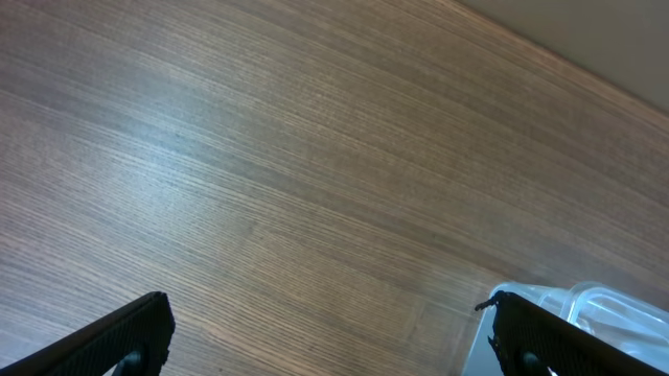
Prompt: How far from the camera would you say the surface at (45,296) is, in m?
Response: The depth is 0.259 meters.

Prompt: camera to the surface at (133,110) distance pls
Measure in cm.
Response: 28.7 centimeters, roughly.

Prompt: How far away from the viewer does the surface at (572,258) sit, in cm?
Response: The depth is 32.5 centimeters.

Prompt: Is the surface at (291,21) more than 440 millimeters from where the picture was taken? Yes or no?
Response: no

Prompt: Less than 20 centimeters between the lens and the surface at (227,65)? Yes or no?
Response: no

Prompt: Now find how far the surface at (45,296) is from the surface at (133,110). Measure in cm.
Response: Roughly 16.1 centimeters.

